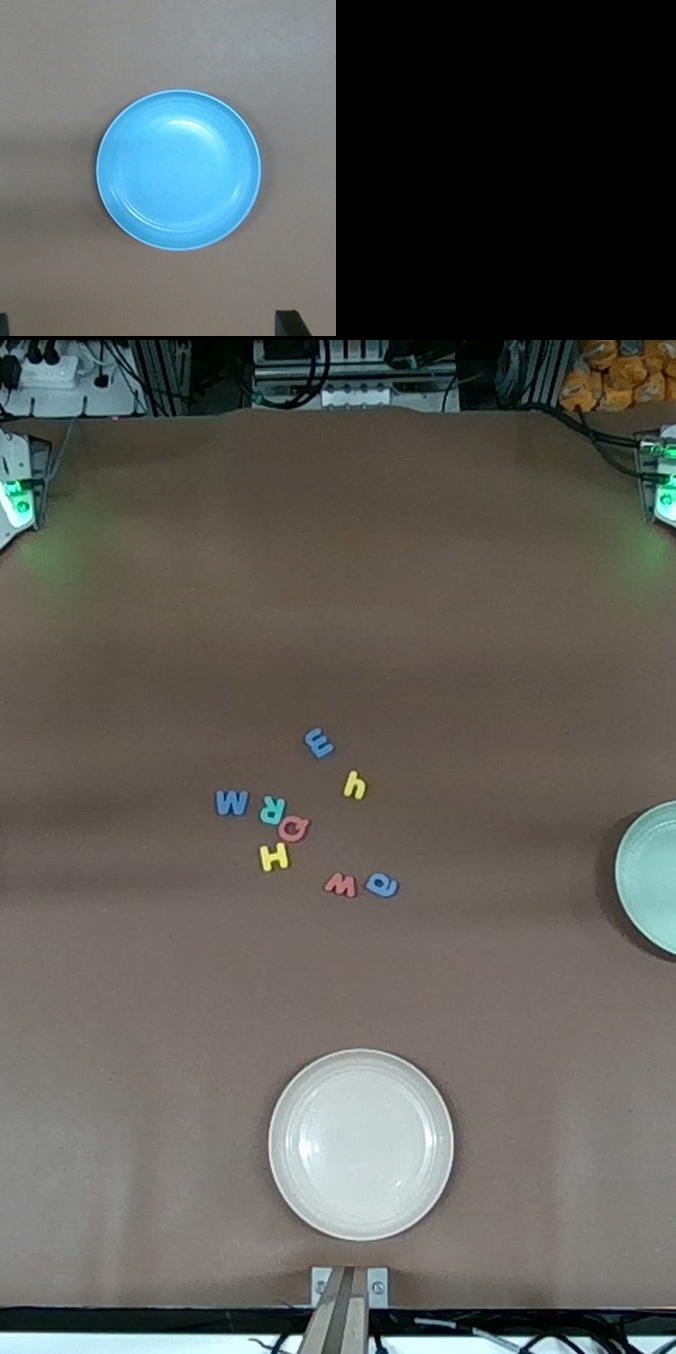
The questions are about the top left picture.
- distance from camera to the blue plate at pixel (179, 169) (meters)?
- Roughly 0.566 meters.
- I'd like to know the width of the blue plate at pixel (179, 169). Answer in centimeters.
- Roughly 20.1 centimeters.
